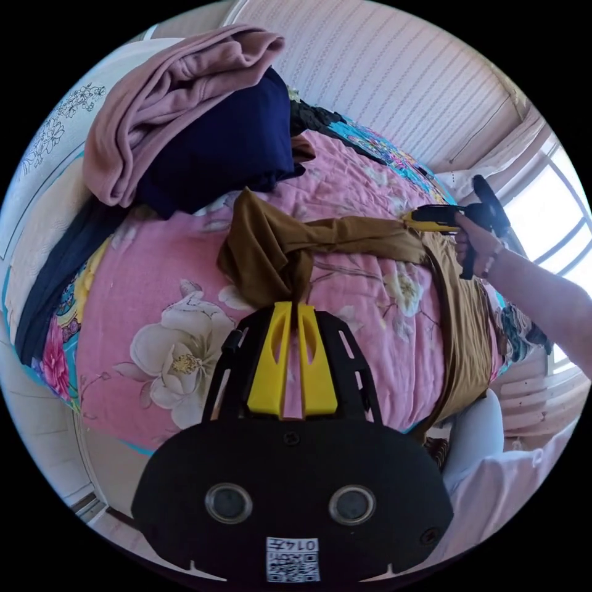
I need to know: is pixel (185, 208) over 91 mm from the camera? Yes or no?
yes
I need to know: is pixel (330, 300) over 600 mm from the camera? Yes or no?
no
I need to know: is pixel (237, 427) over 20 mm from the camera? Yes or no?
yes
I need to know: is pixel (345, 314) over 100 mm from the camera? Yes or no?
yes
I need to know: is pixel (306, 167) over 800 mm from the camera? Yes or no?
no
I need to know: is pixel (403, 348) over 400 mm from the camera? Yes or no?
no
